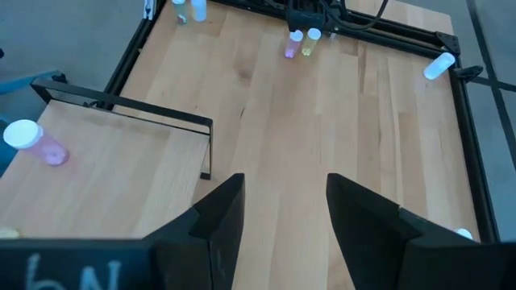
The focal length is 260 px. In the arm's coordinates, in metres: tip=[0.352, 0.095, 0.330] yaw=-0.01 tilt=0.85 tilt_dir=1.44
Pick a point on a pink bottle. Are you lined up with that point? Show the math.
Pink bottle: pixel (26, 136)
Where the gripper would land if lowered vertically: (233, 252)
Gap right in the picture ≈ -0.203 m
Gap up in the picture ≈ 0.074 m
Picture right, in the arm's axes = (cos(yaw), sin(yaw)) = (cos(-0.01), sin(-0.01)) = (1.000, -0.010)
Picture up, in the arm's axes = (-sin(yaw), cos(yaw)) = (0.010, 1.000)
Move = gap right × picture right + gap up × picture up = -0.203 × (1.000, -0.010) + 0.074 × (0.010, 1.000) = (-0.202, 0.076) m
New position = tip + move = (0.352, 0.095) + (-0.202, 0.076) = (0.150, 0.171) m
Distance to move = √((-0.202)² + 0.076²) = 0.216 m
Lined up (within 0.02 m)? 0.216 ≥ 0.02, so no
